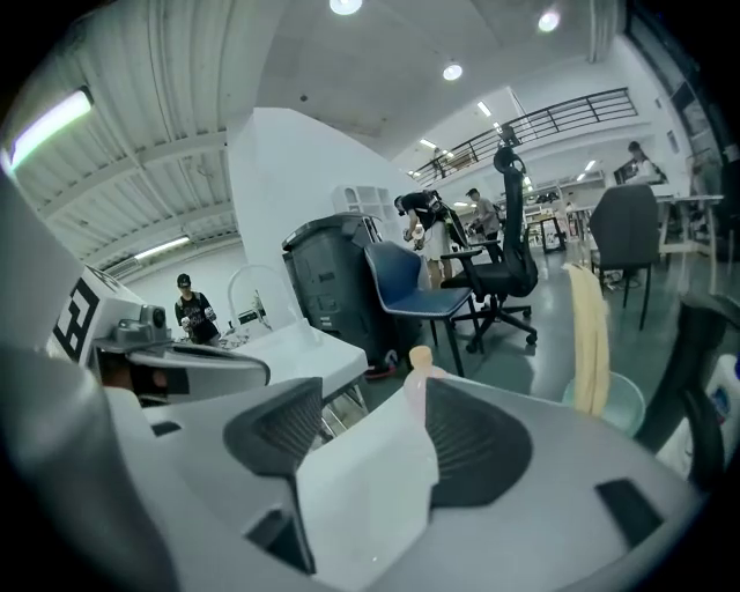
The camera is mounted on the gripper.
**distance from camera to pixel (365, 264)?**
1.00 m

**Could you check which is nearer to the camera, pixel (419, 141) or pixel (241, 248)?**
pixel (241, 248)

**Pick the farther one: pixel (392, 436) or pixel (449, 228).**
pixel (449, 228)

